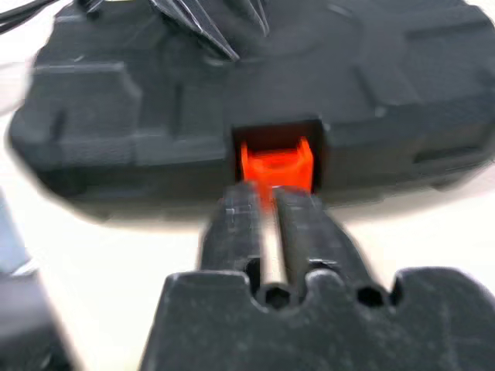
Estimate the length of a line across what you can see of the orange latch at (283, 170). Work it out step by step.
True size ≈ 2.9 cm
Edge pixels: (243, 175), (312, 168)
Size in the image = √((312 - 243)² + (175 - 168)²) = 69 px
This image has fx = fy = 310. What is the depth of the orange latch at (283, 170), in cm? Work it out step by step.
Distance from the camera = focal length · true size / size in the image = 310 · 2.9 / 69 = 13.0 cm
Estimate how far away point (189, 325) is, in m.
0.051
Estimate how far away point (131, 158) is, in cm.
12.0
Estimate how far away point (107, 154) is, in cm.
12.1
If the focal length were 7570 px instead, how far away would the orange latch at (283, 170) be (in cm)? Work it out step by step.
Distance from the camera = focal length · true size / size in the image = 7570 · 2.9 / 69 = 318.2 cm
